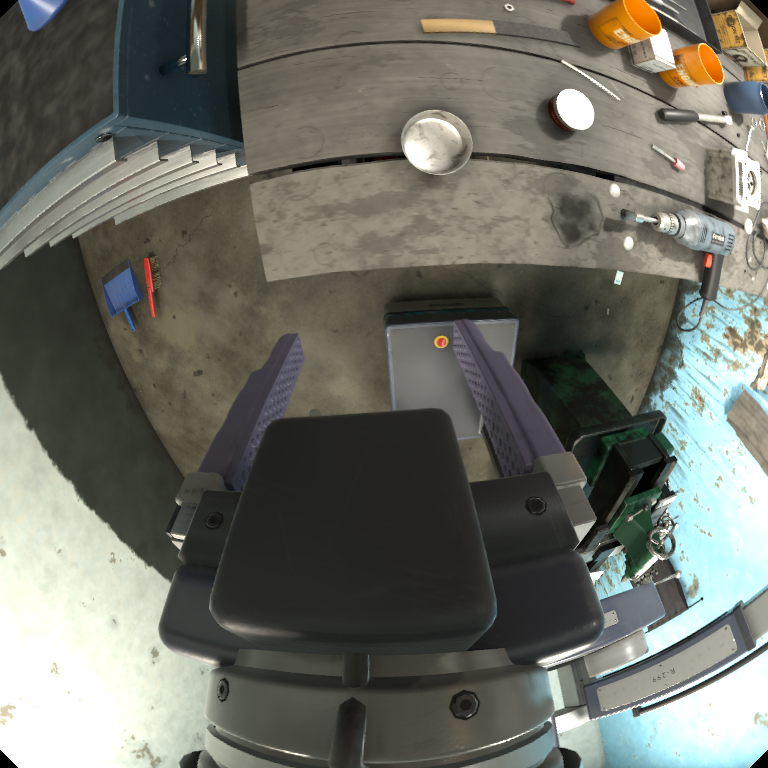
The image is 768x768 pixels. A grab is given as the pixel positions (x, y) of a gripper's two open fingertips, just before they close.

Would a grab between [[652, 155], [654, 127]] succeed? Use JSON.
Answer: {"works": false, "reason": "slips"}

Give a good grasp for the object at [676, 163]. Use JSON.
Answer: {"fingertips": [[667, 175], [670, 143]]}

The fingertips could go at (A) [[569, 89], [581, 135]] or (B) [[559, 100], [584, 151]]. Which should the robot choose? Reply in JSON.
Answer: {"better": "A", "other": "finger_hits_object"}

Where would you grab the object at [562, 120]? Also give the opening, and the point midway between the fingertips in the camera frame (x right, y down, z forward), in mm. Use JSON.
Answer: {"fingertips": [[553, 86], [579, 137]], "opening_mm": 84, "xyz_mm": [256, -380, 278]}

